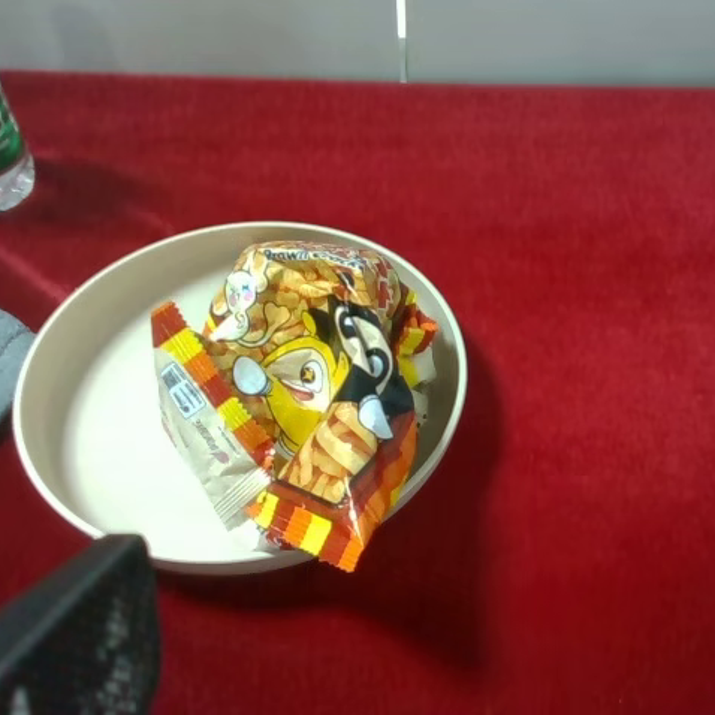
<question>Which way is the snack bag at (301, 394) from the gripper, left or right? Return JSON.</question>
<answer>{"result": "left"}</answer>
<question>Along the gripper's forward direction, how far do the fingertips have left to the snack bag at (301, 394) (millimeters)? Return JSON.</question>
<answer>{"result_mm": 281}</answer>
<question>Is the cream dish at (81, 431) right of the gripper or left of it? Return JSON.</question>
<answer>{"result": "left"}</answer>
